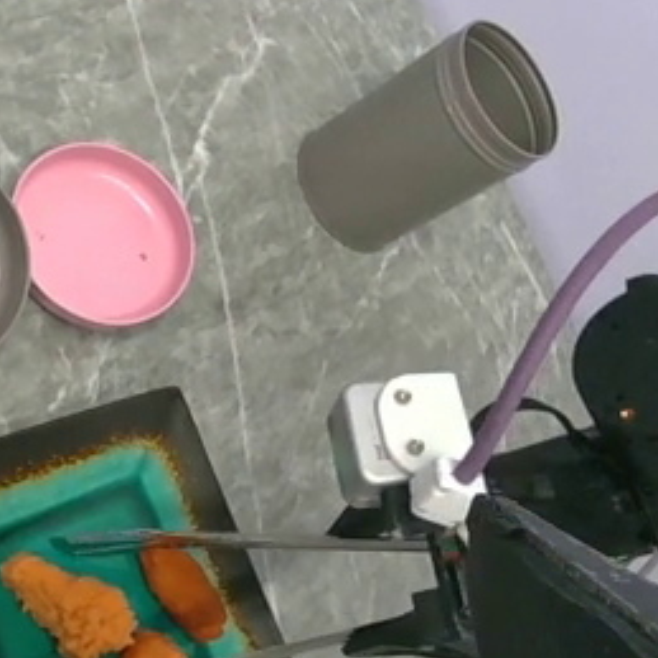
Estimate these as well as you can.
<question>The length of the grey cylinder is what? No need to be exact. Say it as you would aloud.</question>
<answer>One hundred eighty-three millimetres.</answer>
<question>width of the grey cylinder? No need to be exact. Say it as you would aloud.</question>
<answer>Ninety-five millimetres.</answer>
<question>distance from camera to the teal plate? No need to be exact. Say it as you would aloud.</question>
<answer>Five hundred fifty-three millimetres.</answer>
